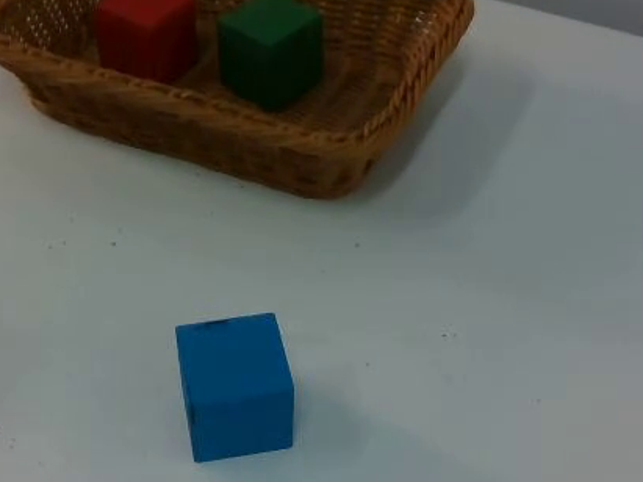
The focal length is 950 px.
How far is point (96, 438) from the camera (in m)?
0.480
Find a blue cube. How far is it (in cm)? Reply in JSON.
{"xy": [235, 387], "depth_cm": 43.5}
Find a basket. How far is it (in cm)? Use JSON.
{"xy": [216, 135], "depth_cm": 57.4}
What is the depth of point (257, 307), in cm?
53.3
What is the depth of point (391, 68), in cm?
65.7
